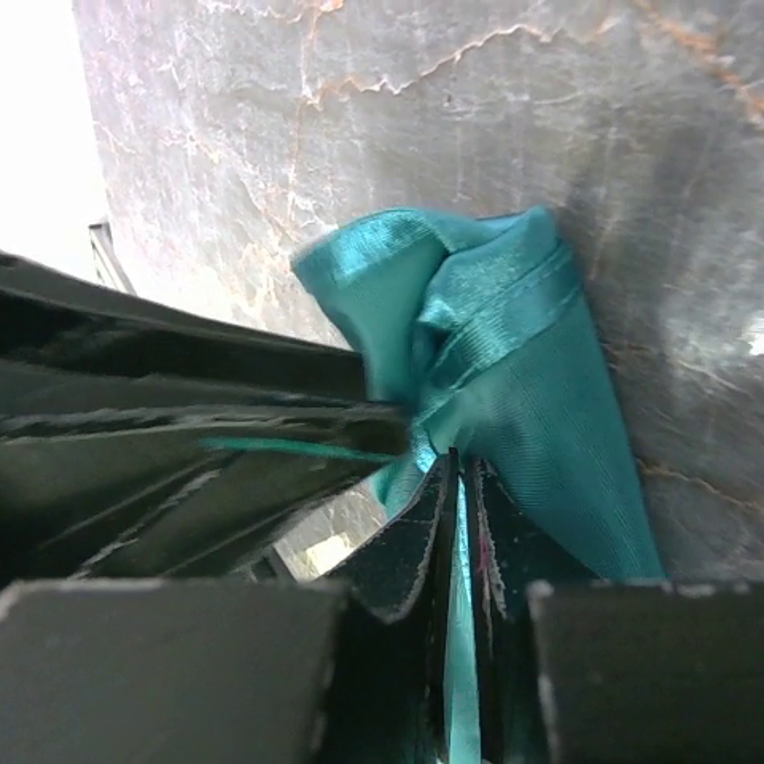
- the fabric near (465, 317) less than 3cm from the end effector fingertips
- no
